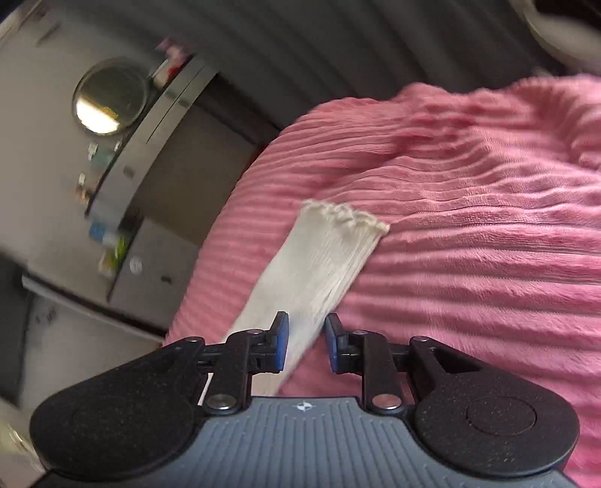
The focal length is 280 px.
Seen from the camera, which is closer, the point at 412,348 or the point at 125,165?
the point at 412,348

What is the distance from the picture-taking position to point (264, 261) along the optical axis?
0.243 m

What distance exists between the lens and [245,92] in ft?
3.947

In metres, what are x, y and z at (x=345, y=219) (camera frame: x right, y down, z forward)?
(0.028, -0.023, 0.185)

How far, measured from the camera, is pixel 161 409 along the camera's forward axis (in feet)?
0.161

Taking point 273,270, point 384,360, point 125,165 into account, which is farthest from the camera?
point 125,165

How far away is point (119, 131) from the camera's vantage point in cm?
113.4

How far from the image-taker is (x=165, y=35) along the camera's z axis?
893 millimetres

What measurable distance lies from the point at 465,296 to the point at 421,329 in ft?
0.094

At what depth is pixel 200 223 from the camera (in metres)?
1.588

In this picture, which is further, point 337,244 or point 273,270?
point 273,270

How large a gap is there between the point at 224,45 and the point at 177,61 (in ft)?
1.149

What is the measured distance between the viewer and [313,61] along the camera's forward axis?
0.906m

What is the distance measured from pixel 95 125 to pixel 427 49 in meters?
1.515

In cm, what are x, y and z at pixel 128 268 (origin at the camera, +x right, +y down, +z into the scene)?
(-73.6, 6.2, 100.8)

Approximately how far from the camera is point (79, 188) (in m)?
1.088

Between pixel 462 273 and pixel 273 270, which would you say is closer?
pixel 462 273

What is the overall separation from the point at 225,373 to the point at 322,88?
1233 millimetres

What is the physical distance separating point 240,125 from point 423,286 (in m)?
1.757

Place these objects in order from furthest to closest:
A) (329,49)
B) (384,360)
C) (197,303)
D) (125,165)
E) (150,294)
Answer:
(150,294), (125,165), (329,49), (197,303), (384,360)

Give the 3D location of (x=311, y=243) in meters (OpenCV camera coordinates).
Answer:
(0.005, -0.008, 0.200)

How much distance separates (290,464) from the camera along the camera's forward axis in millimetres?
40

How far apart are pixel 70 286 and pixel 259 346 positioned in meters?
1.426
